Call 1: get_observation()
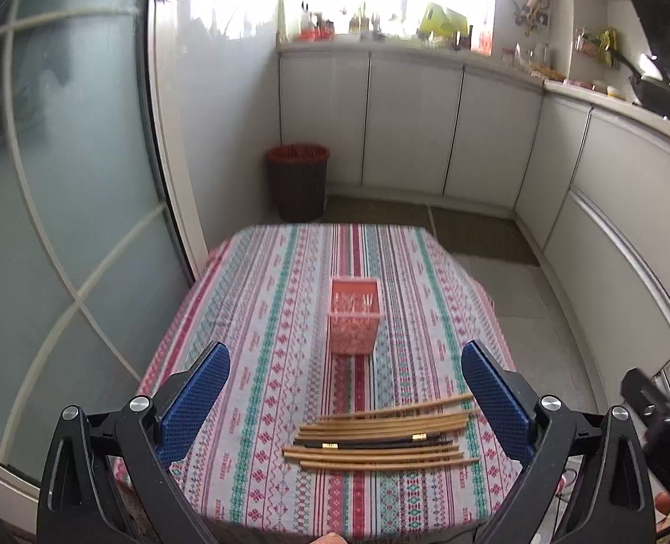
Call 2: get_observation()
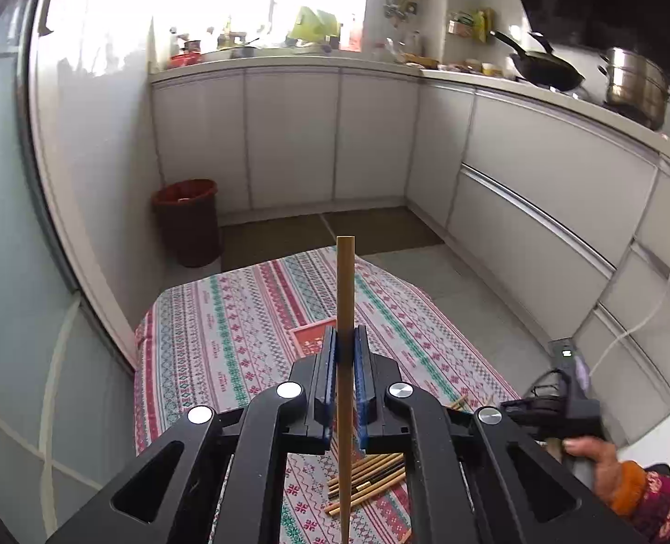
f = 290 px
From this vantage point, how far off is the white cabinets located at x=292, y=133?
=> 111.4 centimeters
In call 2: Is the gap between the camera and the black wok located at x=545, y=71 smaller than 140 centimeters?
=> yes
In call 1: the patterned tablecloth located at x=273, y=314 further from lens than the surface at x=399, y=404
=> yes
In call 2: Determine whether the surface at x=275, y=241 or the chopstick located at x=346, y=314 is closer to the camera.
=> the chopstick located at x=346, y=314
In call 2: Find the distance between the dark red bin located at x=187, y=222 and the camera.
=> 93.7 centimeters
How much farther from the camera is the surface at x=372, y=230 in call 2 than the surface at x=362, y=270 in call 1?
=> 73.9 centimeters
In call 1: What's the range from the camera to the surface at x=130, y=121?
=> 32.1 centimeters
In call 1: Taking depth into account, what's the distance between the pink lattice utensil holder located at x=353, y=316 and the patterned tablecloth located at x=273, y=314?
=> 18.8 centimeters
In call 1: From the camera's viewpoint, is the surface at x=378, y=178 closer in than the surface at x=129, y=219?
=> no
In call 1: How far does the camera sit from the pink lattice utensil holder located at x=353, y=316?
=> 37.5 centimeters
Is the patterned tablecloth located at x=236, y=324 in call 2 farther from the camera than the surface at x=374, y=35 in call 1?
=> no
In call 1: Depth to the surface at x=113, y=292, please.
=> 34.2 centimeters
